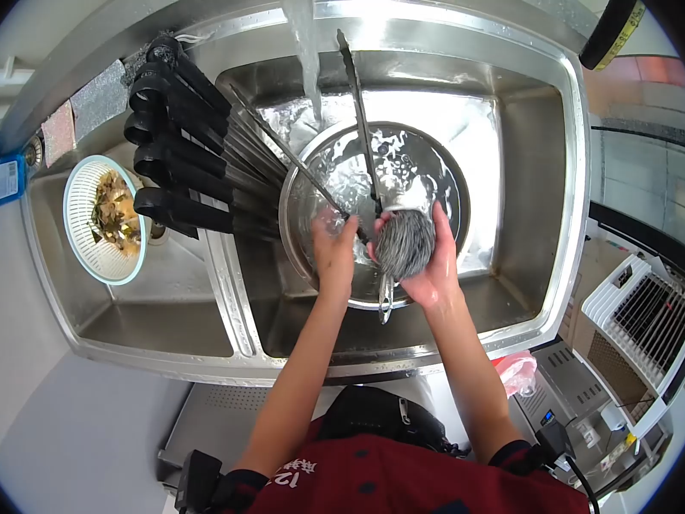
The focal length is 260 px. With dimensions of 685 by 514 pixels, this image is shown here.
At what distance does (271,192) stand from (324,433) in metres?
0.355

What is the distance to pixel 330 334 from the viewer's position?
31.6 cm

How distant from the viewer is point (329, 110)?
1.381 ft

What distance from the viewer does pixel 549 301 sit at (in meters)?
0.377

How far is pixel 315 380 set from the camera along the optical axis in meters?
0.302

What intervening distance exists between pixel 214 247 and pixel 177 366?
268 millimetres

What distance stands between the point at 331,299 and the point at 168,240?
435 millimetres

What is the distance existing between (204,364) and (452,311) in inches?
15.72

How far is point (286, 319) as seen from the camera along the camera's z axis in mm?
497

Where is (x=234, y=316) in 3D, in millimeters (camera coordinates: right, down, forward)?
(-151, 84, 342)

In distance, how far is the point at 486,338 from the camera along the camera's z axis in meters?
0.392

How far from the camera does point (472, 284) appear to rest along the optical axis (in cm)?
57.0

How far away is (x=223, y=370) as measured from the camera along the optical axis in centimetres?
39.1

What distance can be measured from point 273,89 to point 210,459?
53.9cm

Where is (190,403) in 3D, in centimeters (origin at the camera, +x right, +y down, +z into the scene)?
(-63.5, 62.6, 85.1)

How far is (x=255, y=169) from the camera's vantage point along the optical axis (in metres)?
0.312

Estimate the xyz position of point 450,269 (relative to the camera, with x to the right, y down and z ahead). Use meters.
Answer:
(0.127, 0.015, 0.291)

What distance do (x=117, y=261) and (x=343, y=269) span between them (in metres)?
0.571
